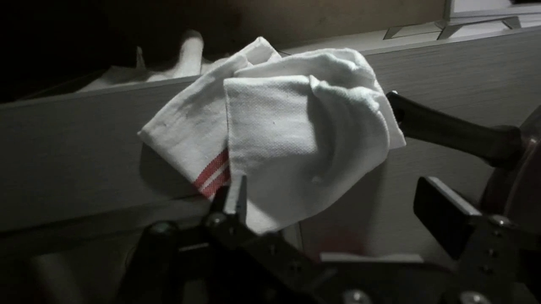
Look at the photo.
[request] How far does the camera sit from pixel [140, 12]? (in inches)
[reply] 39.8 inches
[request] Which is nearer in depth, pixel [355, 76] or pixel [93, 83]?
[reply] Pixel [355, 76]
[request] Which is closest to the camera between pixel [301, 13] and pixel [472, 61]?
[reply] Pixel [472, 61]
